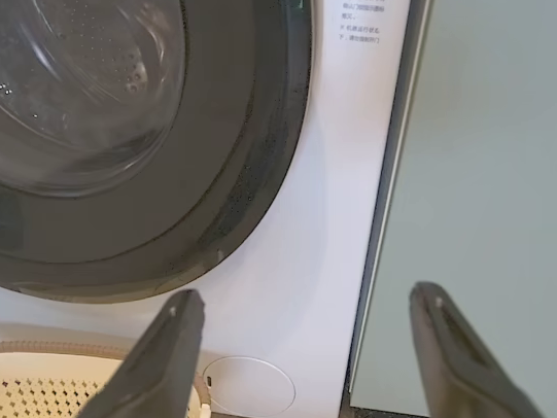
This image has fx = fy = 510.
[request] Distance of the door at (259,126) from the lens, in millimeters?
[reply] It's about 371mm away.
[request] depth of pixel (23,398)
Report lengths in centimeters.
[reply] 58.1cm.
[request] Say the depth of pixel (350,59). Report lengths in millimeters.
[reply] Its depth is about 372mm.
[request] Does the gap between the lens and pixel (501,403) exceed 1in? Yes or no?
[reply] Yes
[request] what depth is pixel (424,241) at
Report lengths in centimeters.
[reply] Approximately 44.6cm.
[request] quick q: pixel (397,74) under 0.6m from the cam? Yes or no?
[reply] Yes
